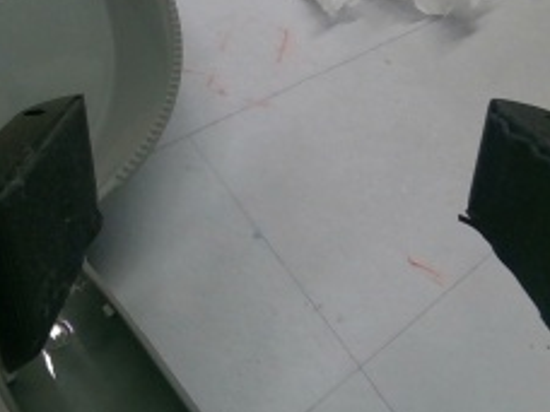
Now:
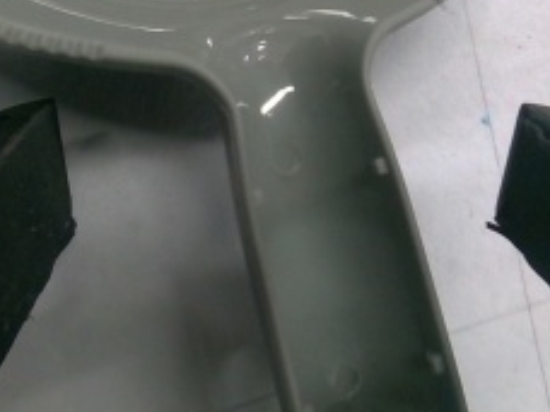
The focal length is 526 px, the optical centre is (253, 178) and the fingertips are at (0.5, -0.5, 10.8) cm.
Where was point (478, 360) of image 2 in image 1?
out of view
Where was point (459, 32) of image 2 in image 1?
[209, 180]
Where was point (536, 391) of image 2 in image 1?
out of view
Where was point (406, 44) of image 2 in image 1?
[168, 206]
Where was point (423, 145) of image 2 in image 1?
[209, 276]
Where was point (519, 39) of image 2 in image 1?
[261, 165]
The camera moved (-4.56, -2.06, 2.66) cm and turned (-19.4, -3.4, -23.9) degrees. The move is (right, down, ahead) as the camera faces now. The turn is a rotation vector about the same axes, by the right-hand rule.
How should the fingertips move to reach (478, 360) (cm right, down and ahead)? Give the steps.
Match in image 1: out of view, so can't triangulate
Depth ≈ 13.0 cm
Right of the camera = (x - centre x) × depth / focal length = (478 - 253) × 13.0 / 526 = 5.6 cm
Down from the camera = (y - centre y) × depth / focal length = (360 - 178) × 13.0 / 526 = 4.5 cm
From the fingertips = (right, down, depth) - fingertips = (5.6, 4.5, 13.0) - (0.5, -0.5, 10.8) = (5.1, 5.0, 2.2) cm
Between the fingers? no
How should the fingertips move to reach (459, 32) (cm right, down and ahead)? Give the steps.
Match in image 1: (209, 180)
Lens distortion: small
With the camera's turn undone = (209, 180) rotated by (19.4, 3.4, 23.9) degrees = (280, -12)
Shift in x = 280 - 459 = -179 px
Pixels from centre = 280 - 253 = 27 px
Depth = (focal length × move right - pixels from centre × move ahead) / shift = (526 × (-4.56) - 27 × 2.66) / (-179) = (-2398.56 - 71.82) / (-179) = -2470.38 / (-179) = 13.8 cm
Right of the camera = (x - centre x) × depth / focal length = (459 - 253) × 13.8 / 526 = 5.4 cm
Down from the camera = (y - centre y) × depth / focal length = (32 - 178) × 13.8 / 526 = -3.8 cm
From the fingertips = (right, down, depth) - fingertips = (5.4, -3.8, 13.8) - (0.5, -0.5, 10.8) = (4.9, -3.3, 3.0) cm
Between the fingers? no
